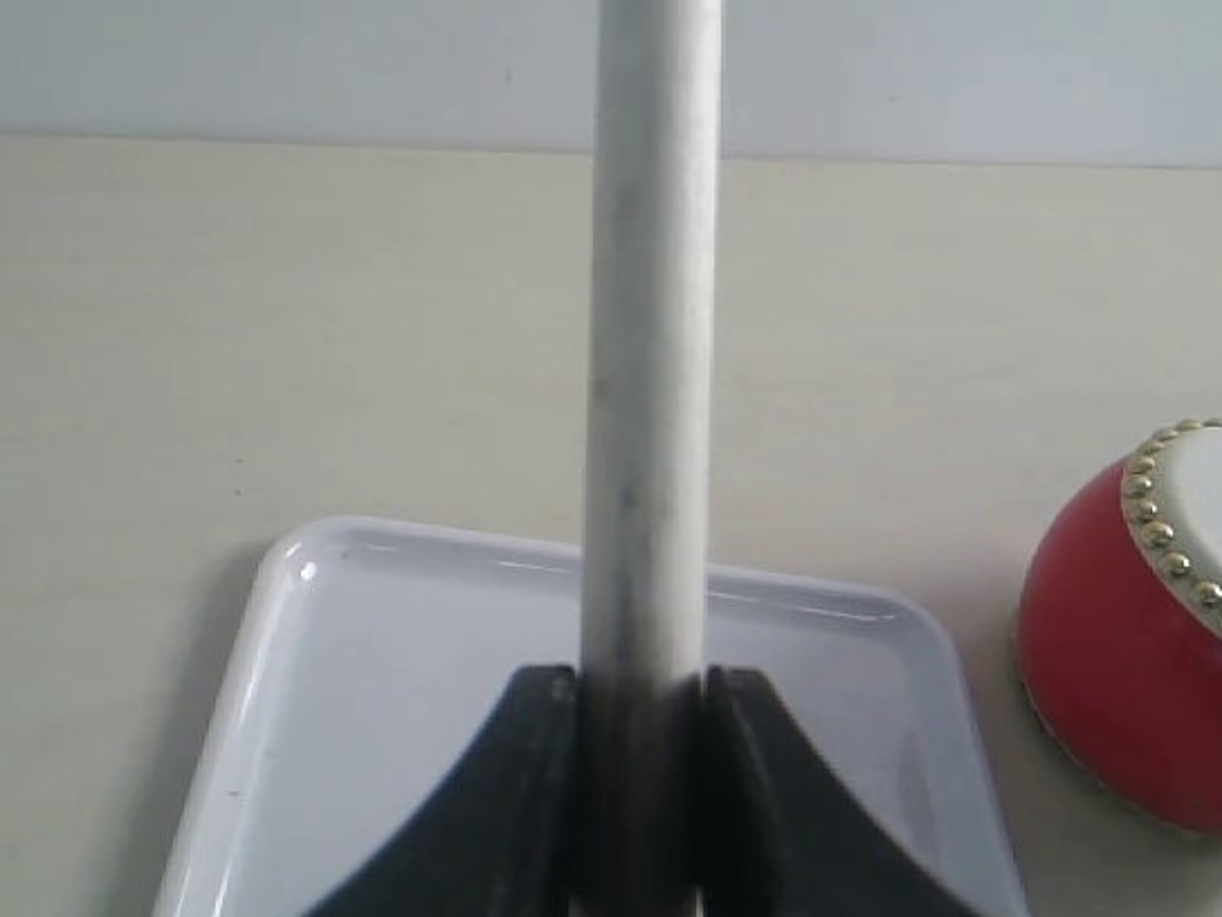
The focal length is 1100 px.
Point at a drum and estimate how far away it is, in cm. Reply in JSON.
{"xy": [1189, 616], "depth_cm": 34.2}
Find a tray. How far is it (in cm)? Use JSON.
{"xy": [385, 632], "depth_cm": 38.1}
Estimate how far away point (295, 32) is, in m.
0.544
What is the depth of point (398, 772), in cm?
34.6
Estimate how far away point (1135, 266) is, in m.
0.685
